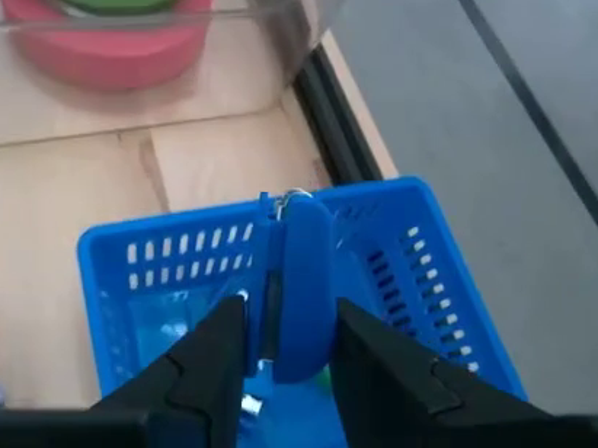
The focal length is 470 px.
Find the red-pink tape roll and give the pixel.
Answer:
[104,37]

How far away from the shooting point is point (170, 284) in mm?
211

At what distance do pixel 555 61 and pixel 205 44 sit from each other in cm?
203.7

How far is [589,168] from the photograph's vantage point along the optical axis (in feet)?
5.577

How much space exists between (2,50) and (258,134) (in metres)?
0.138

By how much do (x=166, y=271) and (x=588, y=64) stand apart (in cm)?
220.2

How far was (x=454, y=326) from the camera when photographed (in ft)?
0.693

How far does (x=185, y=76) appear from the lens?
234mm

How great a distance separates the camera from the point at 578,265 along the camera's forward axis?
148.6 centimetres

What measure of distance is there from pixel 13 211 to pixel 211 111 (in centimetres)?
11.8

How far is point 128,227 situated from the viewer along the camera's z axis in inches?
6.57

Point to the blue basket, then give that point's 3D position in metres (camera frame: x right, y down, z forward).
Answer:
[415,255], at (0.052, 0.014, 0.224)

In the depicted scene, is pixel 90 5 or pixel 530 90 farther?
pixel 530 90

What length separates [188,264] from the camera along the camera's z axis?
8.00 inches

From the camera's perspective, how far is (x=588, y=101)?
6.113ft

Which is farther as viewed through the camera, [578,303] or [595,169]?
[595,169]

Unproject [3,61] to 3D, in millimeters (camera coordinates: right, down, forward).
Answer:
(-120, -66, 180)

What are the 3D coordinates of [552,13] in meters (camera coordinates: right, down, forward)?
(1.010, -0.846, 2.044)

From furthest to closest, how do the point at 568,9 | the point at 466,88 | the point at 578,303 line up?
the point at 568,9 > the point at 466,88 > the point at 578,303

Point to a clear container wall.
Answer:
(271, 0)
